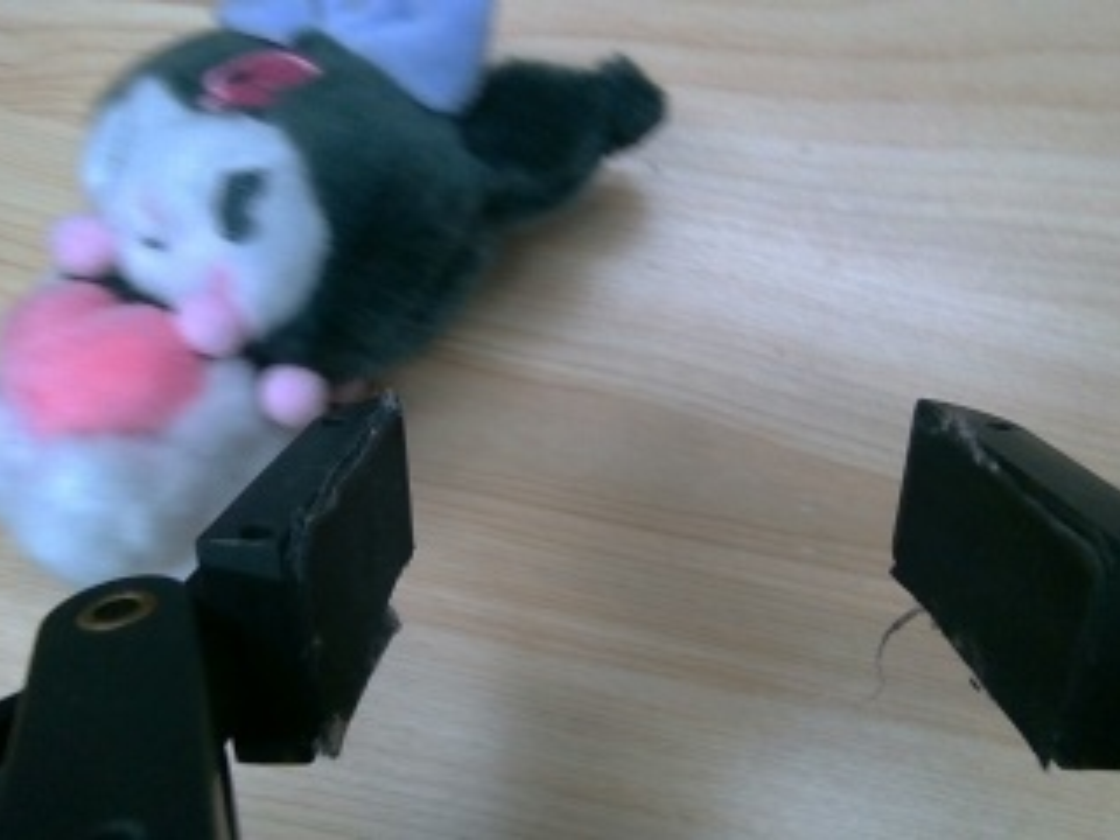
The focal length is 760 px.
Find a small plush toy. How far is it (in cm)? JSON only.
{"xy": [320, 159], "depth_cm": 11.3}
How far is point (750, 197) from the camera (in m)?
0.16
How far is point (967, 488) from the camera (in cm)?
8.6
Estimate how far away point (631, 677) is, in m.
0.15
